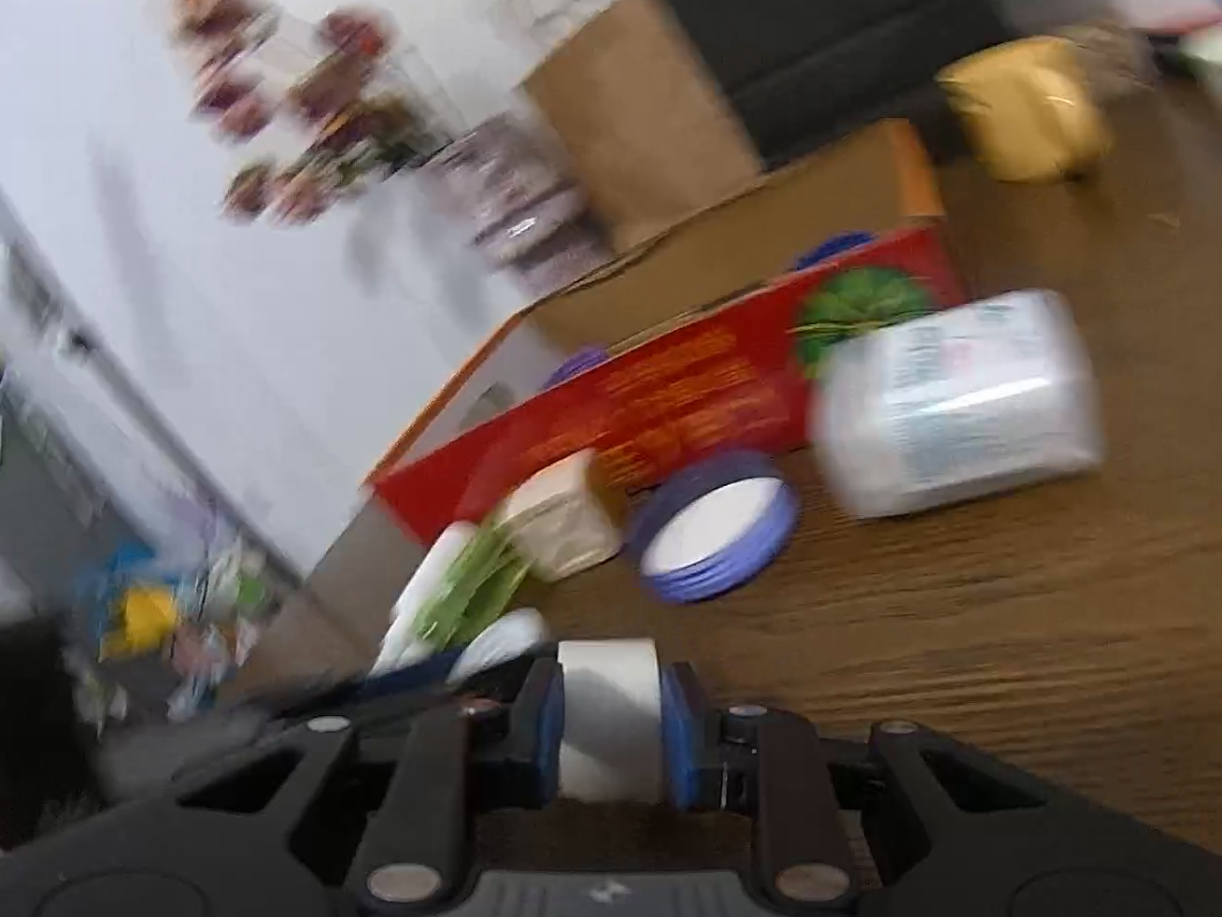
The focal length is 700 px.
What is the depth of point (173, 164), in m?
0.932
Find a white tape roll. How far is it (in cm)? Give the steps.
Location: (612, 681)
Endpoints: (609, 640), (611, 801)
Span in pixels = √((611 − 609)² + (801 − 640)²) = 161 px
Real span ≈ 3.6 cm
Distance from the camera = focal length × real span ÷ span in pixels = 700 × 3.6 ÷ 161 = 15.7 cm
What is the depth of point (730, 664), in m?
0.210
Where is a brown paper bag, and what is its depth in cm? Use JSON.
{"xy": [628, 95], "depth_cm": 57.4}
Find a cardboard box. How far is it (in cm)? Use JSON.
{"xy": [711, 331], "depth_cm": 25.0}
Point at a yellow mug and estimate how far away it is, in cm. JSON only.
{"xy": [1022, 99], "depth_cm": 30.4}
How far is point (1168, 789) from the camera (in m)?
0.098
